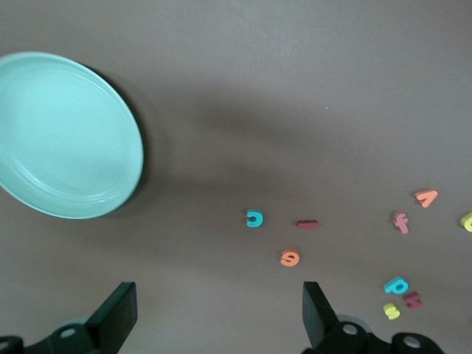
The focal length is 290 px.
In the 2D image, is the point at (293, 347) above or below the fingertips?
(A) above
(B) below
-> (B)
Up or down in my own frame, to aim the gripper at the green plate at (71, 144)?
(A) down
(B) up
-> (B)
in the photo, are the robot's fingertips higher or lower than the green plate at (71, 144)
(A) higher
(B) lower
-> (B)
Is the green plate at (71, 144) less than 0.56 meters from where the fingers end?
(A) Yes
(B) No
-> (A)
